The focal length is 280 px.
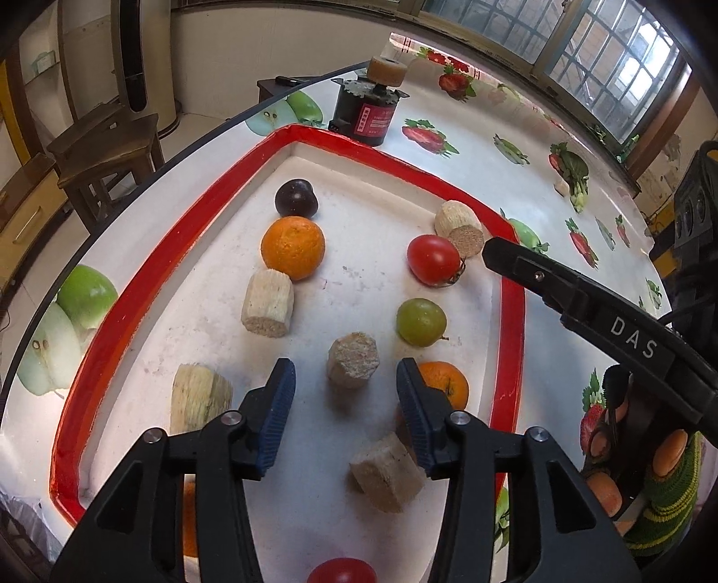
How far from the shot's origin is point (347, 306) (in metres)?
0.156

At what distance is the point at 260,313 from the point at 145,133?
0.935 m

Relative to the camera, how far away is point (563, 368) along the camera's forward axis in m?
0.176

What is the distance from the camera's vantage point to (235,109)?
1355 mm

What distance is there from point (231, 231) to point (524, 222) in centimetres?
28.9

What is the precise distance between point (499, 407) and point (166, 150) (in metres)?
1.838

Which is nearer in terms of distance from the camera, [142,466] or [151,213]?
[142,466]

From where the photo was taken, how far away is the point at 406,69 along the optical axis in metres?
0.181

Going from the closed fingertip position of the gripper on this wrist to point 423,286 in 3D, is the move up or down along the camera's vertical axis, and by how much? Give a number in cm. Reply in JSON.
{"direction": "up", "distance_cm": 4.0}

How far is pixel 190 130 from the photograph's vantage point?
4.415ft

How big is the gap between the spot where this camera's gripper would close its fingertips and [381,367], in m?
0.025

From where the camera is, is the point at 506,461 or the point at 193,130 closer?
the point at 506,461

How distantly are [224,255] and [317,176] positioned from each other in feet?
0.321

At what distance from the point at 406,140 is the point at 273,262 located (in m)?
0.234

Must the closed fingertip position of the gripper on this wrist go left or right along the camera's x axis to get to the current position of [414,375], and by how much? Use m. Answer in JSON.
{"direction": "right", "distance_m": 0.028}

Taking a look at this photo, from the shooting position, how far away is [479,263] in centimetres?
20.0

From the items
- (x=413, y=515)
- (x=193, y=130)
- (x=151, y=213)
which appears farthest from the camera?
(x=193, y=130)

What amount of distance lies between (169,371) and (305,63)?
4.894 ft

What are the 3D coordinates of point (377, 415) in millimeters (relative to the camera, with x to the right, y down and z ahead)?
(17, 62, 131)

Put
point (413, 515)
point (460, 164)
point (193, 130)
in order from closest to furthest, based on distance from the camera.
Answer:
point (413, 515)
point (460, 164)
point (193, 130)

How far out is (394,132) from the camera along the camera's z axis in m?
0.275

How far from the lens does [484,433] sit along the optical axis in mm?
67

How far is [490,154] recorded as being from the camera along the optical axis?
319mm

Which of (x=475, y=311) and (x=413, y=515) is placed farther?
(x=475, y=311)

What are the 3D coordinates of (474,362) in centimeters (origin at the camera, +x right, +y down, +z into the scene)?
(8.2, 4.3, 15.9)

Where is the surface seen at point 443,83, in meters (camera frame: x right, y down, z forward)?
(0.184, -0.394, 0.380)

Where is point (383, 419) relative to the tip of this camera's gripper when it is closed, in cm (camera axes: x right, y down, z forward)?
(2.0, 3.0, 0.1)
